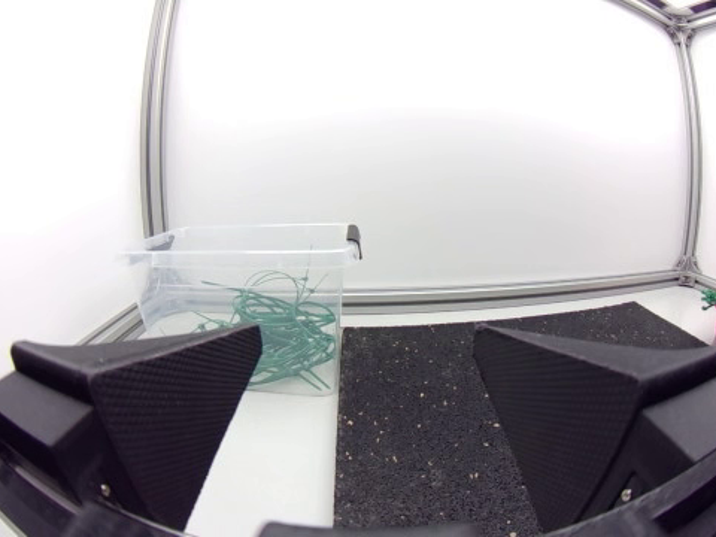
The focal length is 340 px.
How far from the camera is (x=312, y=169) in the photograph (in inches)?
23.10

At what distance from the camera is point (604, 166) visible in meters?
0.59

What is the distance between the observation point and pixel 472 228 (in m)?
0.62

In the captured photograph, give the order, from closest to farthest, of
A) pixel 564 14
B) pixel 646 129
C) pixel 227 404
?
pixel 227 404, pixel 564 14, pixel 646 129

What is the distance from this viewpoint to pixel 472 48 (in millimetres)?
522

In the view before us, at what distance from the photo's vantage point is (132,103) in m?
0.46

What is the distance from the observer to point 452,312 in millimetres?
606

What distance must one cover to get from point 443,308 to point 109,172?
0.64 metres

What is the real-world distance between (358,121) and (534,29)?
44.1 cm

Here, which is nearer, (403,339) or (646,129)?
(403,339)

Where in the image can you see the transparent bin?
[246, 276]

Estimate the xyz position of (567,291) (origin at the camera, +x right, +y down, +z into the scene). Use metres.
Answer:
(0.441, 0.056, 0.617)

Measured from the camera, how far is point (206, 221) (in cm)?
60.7

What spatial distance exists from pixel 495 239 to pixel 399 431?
1.506 ft

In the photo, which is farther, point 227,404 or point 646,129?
point 646,129

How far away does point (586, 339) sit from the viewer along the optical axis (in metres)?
0.42

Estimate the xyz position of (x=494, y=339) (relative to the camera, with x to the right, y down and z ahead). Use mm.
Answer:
(40, 22, 93)

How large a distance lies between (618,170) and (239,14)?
0.89m
